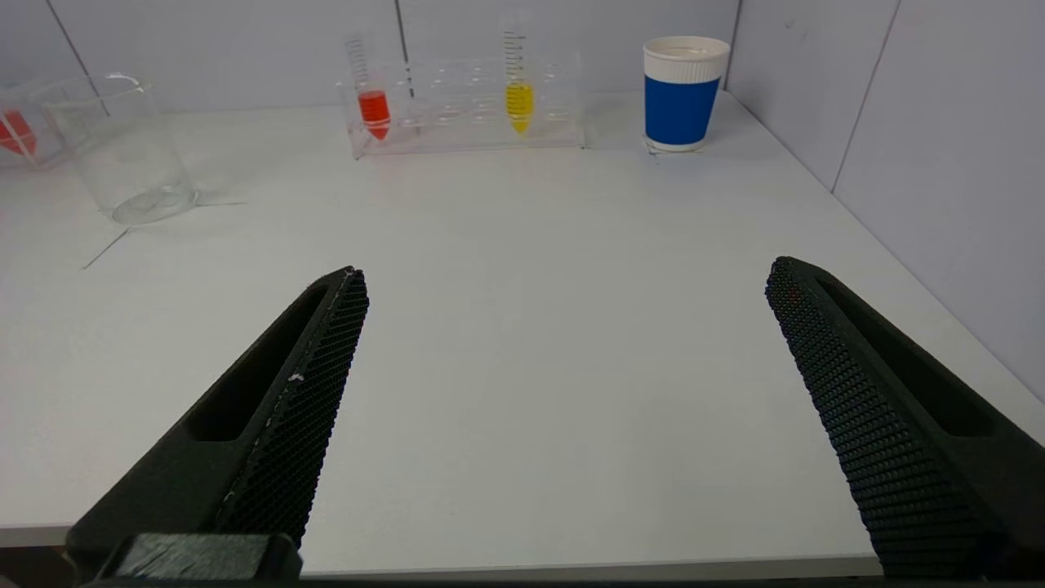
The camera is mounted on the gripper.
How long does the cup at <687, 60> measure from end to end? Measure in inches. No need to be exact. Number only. 4
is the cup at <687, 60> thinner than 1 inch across no
